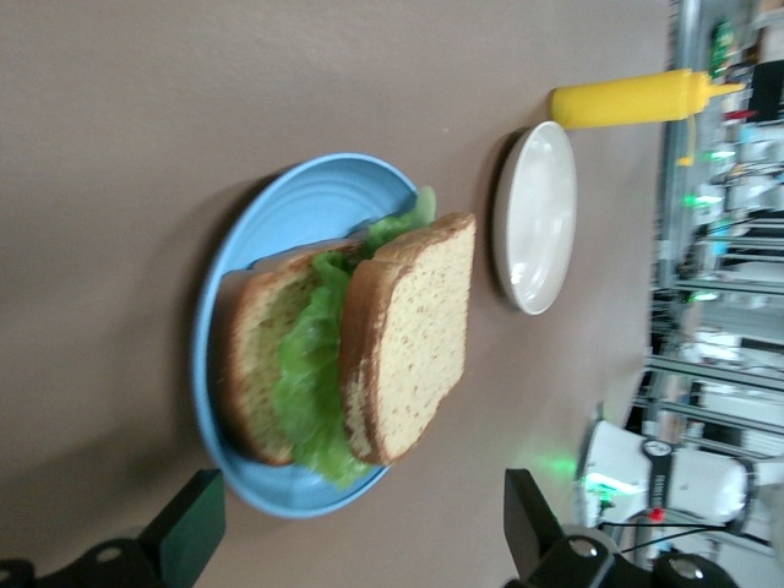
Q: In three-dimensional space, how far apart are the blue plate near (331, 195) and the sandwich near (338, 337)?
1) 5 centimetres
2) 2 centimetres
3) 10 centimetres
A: 3
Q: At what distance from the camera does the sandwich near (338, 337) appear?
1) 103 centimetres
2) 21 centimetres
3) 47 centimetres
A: 2
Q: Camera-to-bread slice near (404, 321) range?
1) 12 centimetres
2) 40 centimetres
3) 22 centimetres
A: 3
